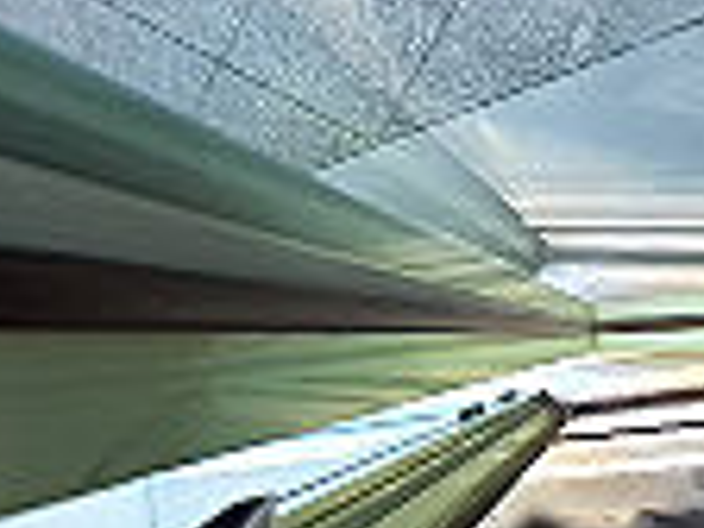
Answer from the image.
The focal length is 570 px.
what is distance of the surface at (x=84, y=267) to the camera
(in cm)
16.5

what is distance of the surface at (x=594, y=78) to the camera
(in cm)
98.3

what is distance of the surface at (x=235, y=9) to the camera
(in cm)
126.5

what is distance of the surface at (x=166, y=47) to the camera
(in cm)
135.8

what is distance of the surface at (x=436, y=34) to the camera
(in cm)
109.8

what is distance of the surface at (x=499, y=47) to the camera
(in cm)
105.2

